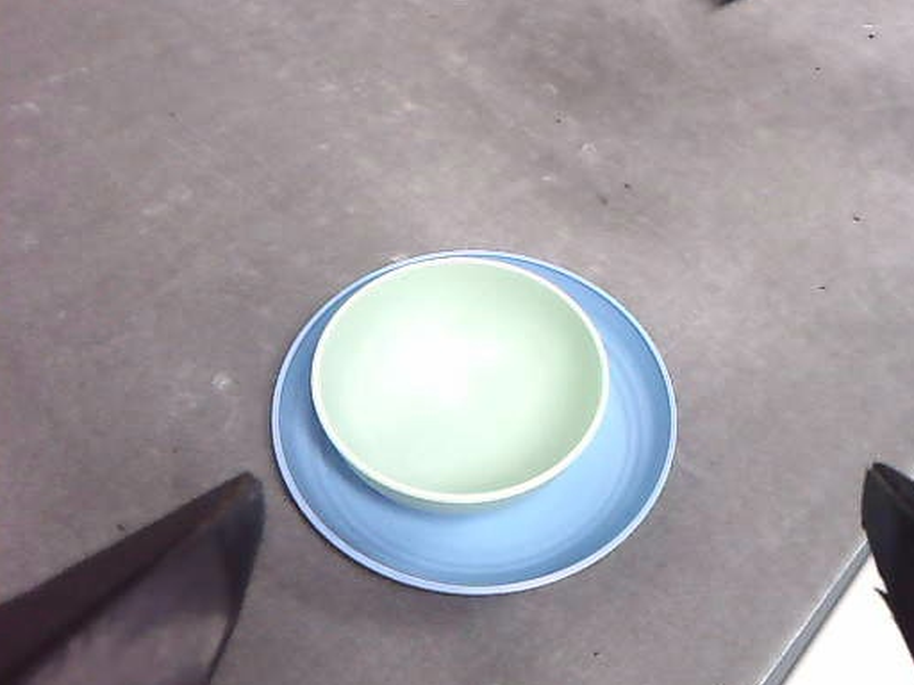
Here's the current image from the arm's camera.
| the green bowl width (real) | 6 in. |
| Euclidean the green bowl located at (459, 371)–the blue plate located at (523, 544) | 4 in. |
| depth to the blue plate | 15 in. |
